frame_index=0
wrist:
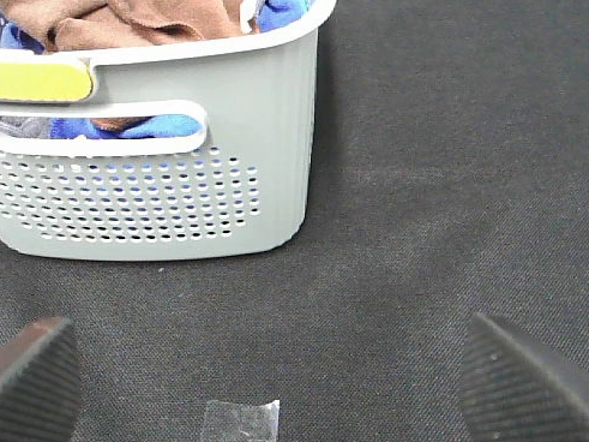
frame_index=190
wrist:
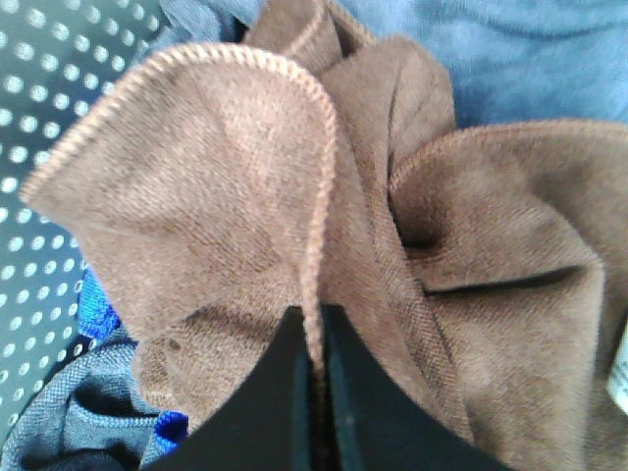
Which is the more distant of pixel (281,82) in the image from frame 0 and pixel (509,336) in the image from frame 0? pixel (281,82) in the image from frame 0
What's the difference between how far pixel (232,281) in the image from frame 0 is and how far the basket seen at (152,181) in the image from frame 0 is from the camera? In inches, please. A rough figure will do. 3
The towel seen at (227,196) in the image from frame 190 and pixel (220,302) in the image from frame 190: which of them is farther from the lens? pixel (220,302) in the image from frame 190
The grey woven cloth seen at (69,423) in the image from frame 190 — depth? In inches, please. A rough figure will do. 8
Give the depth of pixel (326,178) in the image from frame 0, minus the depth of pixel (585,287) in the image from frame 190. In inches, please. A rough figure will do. 14
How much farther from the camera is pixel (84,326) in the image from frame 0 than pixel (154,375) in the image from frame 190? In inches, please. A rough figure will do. 9
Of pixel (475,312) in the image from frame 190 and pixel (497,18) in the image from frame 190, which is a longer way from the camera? pixel (497,18) in the image from frame 190
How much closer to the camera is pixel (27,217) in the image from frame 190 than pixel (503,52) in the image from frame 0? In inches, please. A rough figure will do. 17
